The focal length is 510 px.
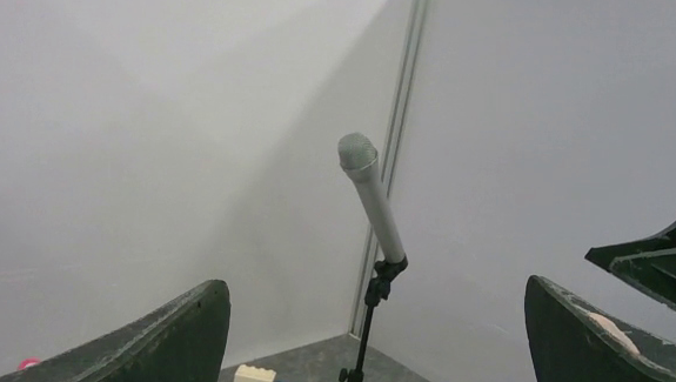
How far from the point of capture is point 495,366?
98.6 centimetres

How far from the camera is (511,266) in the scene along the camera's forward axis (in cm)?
96.9

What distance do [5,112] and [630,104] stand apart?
36.52 inches

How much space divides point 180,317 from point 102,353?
2.2cm

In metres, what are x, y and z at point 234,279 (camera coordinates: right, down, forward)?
(-0.198, 0.172, 0.997)

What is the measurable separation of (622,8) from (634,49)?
0.247ft

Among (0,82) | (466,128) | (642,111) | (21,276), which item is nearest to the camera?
(0,82)

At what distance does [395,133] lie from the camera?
119.1 centimetres

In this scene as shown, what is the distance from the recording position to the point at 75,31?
0.729 metres

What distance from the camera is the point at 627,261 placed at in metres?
0.435

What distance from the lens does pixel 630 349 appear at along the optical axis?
8.6cm

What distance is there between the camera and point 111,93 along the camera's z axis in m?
0.776

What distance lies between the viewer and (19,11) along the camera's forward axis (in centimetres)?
68.2

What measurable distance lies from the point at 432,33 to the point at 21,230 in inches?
33.71

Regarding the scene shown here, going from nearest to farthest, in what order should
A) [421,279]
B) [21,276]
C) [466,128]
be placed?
[21,276], [466,128], [421,279]

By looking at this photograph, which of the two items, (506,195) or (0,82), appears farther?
(506,195)

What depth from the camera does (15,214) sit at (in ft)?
2.390

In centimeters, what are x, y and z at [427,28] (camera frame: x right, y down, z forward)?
(20.2, -35.9, 114.2)

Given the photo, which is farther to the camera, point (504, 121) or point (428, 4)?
point (428, 4)

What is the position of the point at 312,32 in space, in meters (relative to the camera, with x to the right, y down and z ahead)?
(-0.045, -0.298, 0.988)

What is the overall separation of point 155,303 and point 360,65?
617 mm

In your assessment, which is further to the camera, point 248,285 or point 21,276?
point 248,285

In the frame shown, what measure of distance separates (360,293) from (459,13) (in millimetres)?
678
